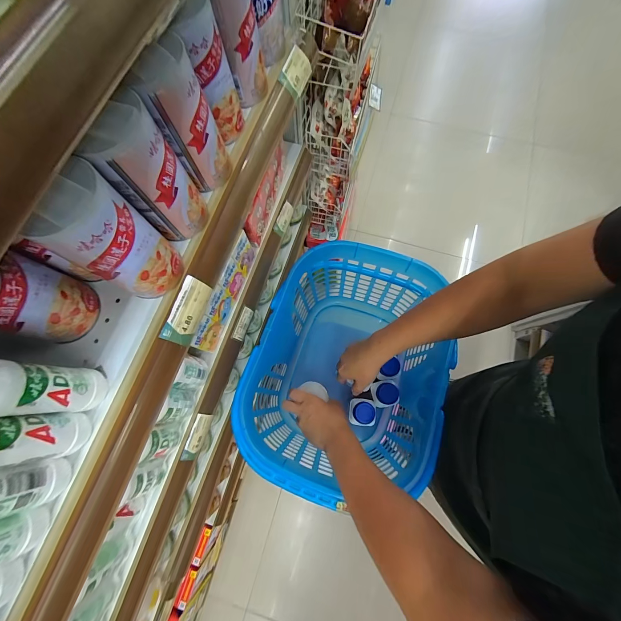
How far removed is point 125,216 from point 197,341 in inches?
9.34

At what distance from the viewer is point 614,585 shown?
0.15 m

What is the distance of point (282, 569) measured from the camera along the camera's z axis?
114.3 centimetres

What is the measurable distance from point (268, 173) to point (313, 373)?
18.15 inches

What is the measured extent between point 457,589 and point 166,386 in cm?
31.4

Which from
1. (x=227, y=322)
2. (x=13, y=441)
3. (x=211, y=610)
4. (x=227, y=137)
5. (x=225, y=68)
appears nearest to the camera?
(x=13, y=441)

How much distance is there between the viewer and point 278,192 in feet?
1.82

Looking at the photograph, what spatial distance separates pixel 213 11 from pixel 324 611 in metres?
1.62

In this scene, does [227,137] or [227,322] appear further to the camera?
[227,322]

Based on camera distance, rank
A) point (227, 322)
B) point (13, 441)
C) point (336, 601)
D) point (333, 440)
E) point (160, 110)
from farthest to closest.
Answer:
1. point (336, 601)
2. point (227, 322)
3. point (333, 440)
4. point (160, 110)
5. point (13, 441)

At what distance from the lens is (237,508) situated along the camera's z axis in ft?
4.23

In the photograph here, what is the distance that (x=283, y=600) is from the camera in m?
1.06

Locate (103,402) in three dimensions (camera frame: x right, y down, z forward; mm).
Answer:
(-197, 88, 272)

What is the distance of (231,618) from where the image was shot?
1.01 m

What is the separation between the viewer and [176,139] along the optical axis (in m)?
0.26

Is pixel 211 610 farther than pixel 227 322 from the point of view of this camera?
Yes

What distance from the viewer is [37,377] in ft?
0.68

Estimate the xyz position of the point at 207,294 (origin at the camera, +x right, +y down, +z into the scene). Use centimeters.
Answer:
(-11.6, -1.8, 32.4)

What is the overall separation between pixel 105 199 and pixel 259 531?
147.5 cm

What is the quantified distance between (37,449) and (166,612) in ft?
1.96

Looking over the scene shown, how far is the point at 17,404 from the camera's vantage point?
0.628 ft

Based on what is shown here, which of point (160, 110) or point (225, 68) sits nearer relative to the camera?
point (160, 110)

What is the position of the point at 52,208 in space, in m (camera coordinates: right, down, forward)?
(-0.170, -0.067, 0.188)
